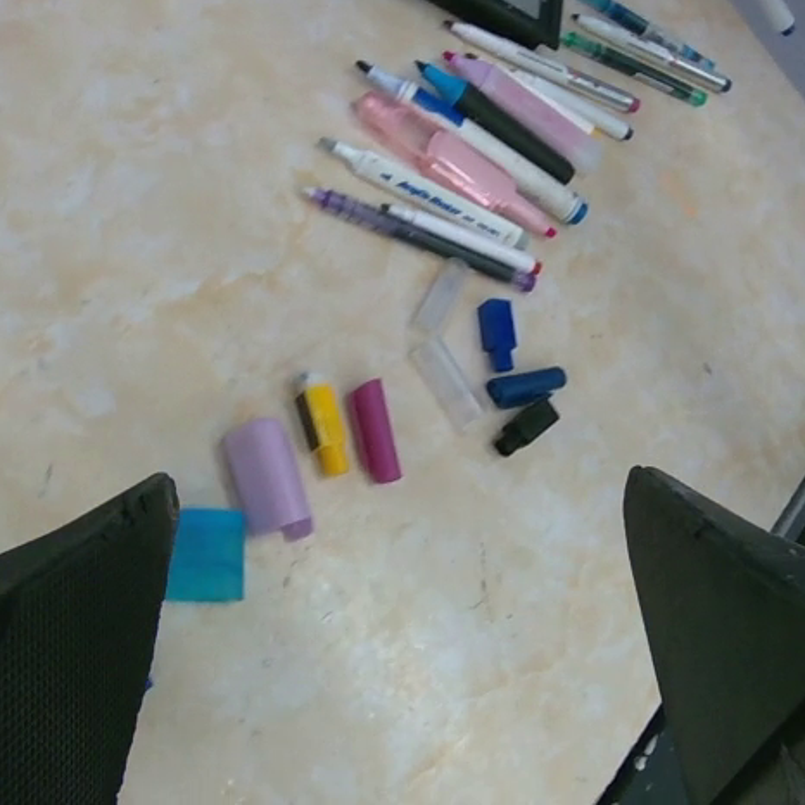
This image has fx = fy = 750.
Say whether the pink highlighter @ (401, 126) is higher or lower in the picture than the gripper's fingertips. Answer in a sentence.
The pink highlighter @ (401, 126) is higher in the picture.

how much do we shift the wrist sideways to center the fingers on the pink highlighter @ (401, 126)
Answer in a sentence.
The arm's lateral step to align the jaws with the pink highlighter @ (401, 126) is 0.3 centimeters to the left.

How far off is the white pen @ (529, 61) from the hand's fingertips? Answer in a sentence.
The white pen @ (529, 61) is located 34.9 centimeters from the end effector's fingertips.

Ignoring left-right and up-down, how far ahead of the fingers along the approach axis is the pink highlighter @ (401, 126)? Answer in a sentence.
For the fingertips to be even with the pink highlighter @ (401, 126), the arm must advance 24.6 centimeters.

